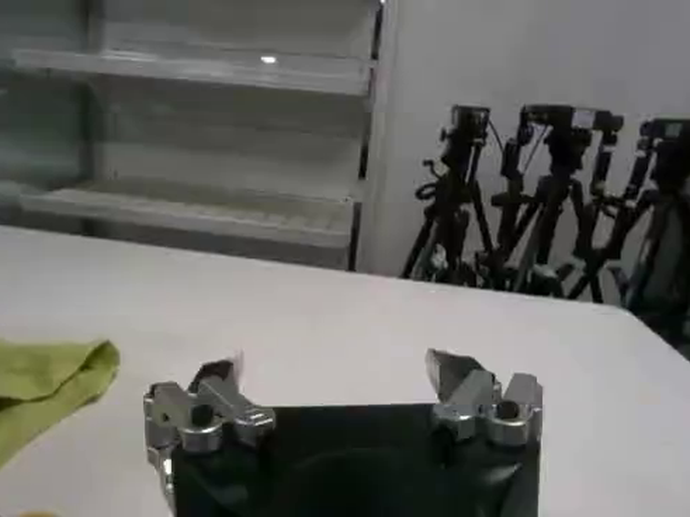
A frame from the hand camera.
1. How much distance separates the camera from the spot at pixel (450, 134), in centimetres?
121.8cm
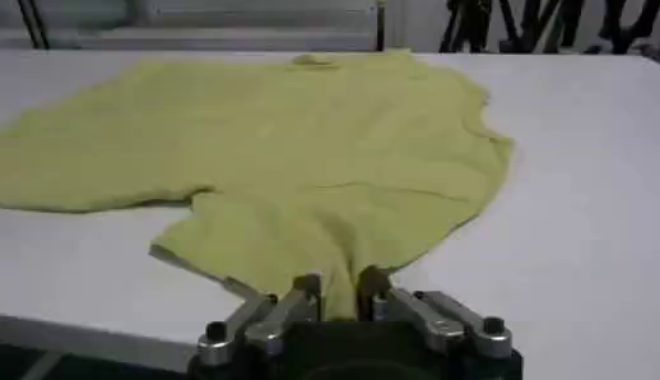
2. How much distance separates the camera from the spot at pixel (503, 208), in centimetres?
29.6cm
